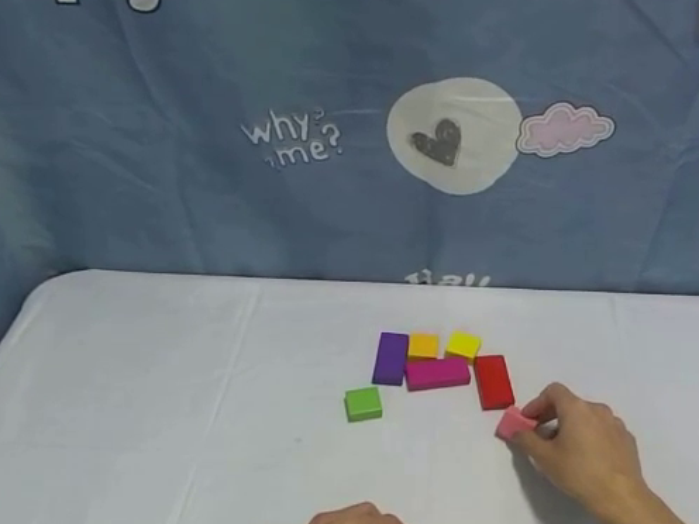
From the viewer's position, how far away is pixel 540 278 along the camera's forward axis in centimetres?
74.3

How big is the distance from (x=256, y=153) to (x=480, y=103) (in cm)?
20.9

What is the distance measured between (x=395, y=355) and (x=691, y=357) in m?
0.307

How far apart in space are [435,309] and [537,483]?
232mm

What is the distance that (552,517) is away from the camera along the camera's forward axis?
53.9cm

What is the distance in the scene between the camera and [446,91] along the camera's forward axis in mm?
570

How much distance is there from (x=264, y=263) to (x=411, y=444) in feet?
0.911

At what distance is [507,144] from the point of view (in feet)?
2.030

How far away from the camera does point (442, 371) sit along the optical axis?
662 mm

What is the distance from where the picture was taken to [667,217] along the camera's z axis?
2.207ft

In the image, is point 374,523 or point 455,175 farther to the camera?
point 455,175

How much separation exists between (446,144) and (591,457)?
1.048 feet

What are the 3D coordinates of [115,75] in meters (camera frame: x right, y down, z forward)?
(-0.196, -0.178, 0.627)

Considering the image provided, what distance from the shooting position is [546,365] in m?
0.658

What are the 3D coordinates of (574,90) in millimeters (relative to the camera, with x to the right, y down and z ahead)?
(199, -169, 586)

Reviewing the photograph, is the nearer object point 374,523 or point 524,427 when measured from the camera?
point 374,523

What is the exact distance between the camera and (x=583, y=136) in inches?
24.27

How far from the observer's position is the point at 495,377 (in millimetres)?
648

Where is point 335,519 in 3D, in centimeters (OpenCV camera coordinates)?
(-0.8, 20.5, 48.8)

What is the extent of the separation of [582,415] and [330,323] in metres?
0.293
